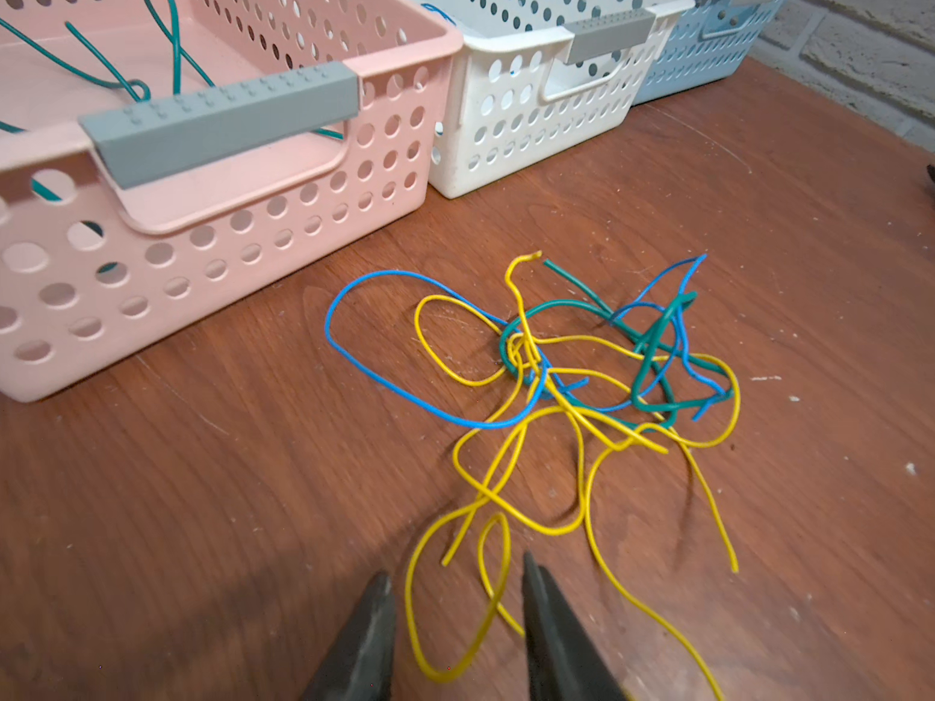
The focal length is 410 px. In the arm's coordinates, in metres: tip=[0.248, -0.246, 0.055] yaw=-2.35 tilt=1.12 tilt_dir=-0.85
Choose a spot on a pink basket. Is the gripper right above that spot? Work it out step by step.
Pink basket: pixel (32, 298)
Going straight down, the gripper lands at: (443, 604)
Offset right in the image ≈ -0.128 m
Offset up in the image ≈ 0.065 m
Image right, in the arm's axes = (cos(yaw), sin(yaw)) = (cos(-2.35), sin(-2.35)) = (-0.703, -0.711)
Image up, in the arm's axes = (-sin(yaw), cos(yaw)) = (0.711, -0.703)
Move = offset right * image right + offset up * image up = -0.128 * (-0.703, -0.711) + 0.065 * (0.711, -0.703) = (0.136, 0.045) m
Goal = tip + move = (0.248, -0.246) + (0.136, 0.045) = (0.384, -0.201) m
Length of the move = sqrt(0.136^2 + 0.045^2) = 0.143 m
Lined up (within 0.02 m)? 0.143 >= 0.02, so no
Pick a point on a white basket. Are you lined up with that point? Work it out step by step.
White basket: pixel (530, 103)
Going straight down, the gripper lands at: (443, 604)
Offset right in the image ≈ 0.035 m
Offset up in the image ≈ 0.222 m
Image right, in the arm's axes = (cos(yaw), sin(yaw)) = (cos(-2.35), sin(-2.35)) = (-0.703, -0.711)
Image up, in the arm's axes = (-sin(yaw), cos(yaw)) = (0.711, -0.703)
Move = offset right * image right + offset up * image up = 0.035 * (-0.703, -0.711) + 0.222 * (0.711, -0.703) = (0.133, -0.181) m
Goal = tip + move = (0.248, -0.246) + (0.133, -0.181) = (0.381, -0.427) m
Length of the move = sqrt(0.133^2 + (-0.181)^2) = 0.225 m
Lined up (within 0.02 m)? 0.225 >= 0.02, so no
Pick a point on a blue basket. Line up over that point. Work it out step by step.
Blue basket: pixel (719, 27)
Going straight down, the gripper lands at: (443, 604)
Offset right in the image ≈ 0.213 m
Offset up in the image ≈ 0.389 m
Image right, in the arm's axes = (cos(yaw), sin(yaw)) = (cos(-2.35), sin(-2.35)) = (-0.703, -0.711)
Image up, in the arm's axes = (-sin(yaw), cos(yaw)) = (0.711, -0.703)
Move = offset right * image right + offset up * image up = 0.213 * (-0.703, -0.711) + 0.389 * (0.711, -0.703) = (0.127, -0.425) m
Goal = tip + move = (0.248, -0.246) + (0.127, -0.425) = (0.375, -0.671) m
Length of the move = sqrt(0.127^2 + (-0.425)^2) = 0.444 m
Lined up before moving (within 0.02 m)? 0.444 >= 0.02, so no
